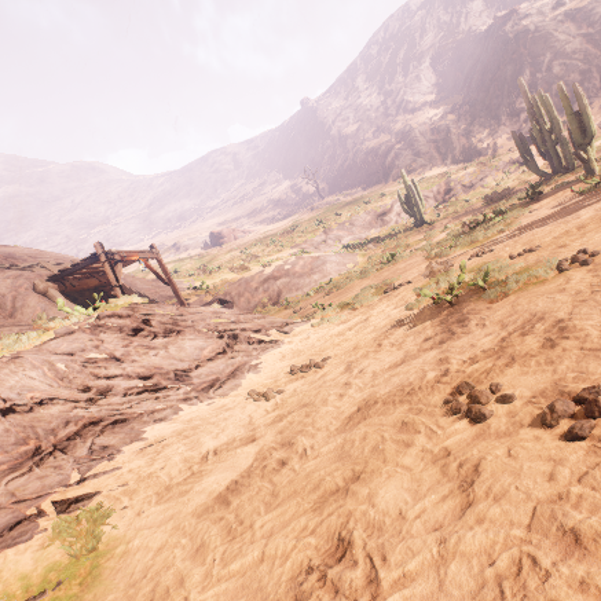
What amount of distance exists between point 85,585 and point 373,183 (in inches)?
2569

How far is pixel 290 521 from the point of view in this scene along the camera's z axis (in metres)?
3.44

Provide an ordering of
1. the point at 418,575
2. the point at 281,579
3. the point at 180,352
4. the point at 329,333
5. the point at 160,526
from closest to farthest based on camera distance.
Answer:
the point at 418,575 → the point at 281,579 → the point at 160,526 → the point at 180,352 → the point at 329,333

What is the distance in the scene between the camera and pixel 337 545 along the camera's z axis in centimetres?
288

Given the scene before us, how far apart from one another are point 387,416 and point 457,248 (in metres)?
10.3

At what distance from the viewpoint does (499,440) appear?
3.10 meters

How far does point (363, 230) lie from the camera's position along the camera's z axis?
1429 inches

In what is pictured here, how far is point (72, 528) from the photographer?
13.9ft

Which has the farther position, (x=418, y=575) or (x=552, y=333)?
(x=552, y=333)

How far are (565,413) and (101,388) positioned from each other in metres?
6.68

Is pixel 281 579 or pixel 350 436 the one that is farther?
pixel 350 436

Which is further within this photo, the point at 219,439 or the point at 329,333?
the point at 329,333

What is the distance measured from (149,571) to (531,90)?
61.2 metres

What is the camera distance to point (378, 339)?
7.49 meters

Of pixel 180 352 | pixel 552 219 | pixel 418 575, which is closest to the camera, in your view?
pixel 418 575

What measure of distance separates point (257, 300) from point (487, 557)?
66.1ft

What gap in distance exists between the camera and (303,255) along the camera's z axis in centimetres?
2548

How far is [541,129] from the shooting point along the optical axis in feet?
73.9

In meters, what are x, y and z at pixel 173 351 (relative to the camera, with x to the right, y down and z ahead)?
(-2.45, 1.00, 8.90)

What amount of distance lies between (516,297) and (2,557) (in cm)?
648

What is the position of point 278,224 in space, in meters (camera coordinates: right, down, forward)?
(-3.11, -11.61, 67.84)

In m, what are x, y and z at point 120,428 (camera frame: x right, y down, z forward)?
(-2.46, 1.77, 6.33)

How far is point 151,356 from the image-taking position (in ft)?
28.0
